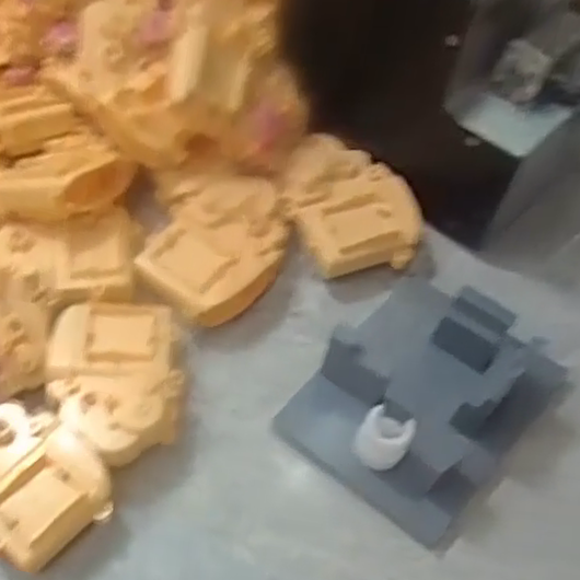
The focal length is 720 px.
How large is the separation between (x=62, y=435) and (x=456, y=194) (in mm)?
287

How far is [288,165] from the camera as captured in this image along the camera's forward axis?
0.488 m

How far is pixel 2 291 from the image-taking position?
38.9cm

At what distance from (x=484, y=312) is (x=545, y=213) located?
0.138m

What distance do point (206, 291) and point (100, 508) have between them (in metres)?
0.145

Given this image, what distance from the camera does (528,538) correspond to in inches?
15.31

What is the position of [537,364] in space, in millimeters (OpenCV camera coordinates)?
(139, 47, 444)

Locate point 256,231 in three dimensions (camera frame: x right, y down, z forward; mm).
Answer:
(-24, -33, 457)

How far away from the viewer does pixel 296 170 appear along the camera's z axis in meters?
0.481

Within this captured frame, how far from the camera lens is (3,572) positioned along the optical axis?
340 mm

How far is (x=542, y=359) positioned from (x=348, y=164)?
16.9cm

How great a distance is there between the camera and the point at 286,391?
42.4 cm

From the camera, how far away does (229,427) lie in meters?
0.405

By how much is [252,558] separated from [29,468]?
5.02 inches

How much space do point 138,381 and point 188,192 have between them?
14.3cm

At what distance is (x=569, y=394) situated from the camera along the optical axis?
440 mm

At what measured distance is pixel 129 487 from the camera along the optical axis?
14.92 inches

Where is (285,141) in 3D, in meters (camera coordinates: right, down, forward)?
(-0.008, -0.090, 0.485)
